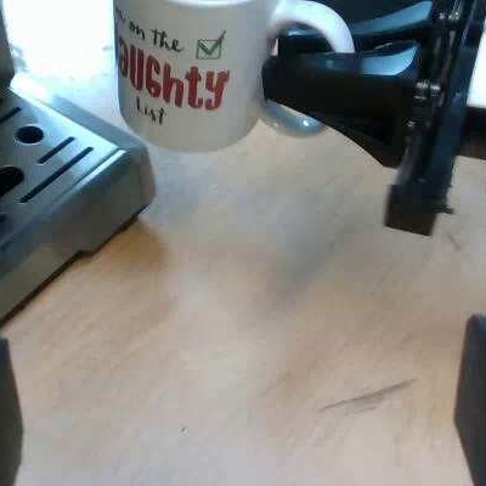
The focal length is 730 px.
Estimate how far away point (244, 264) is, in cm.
50.7
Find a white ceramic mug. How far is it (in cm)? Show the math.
Location: (203, 6)
Edges: (116, 31), (340, 19)
Apparent size = sqrt((340 - 116)^2 + (31 - 19)^2) = 224 px
Actual size: about 10.2 cm
Distance = focal length * actual size / apparent size = 730 * 10.2 / 224 = 33.2 cm
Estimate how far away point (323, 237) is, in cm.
53.4
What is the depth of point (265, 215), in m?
0.543
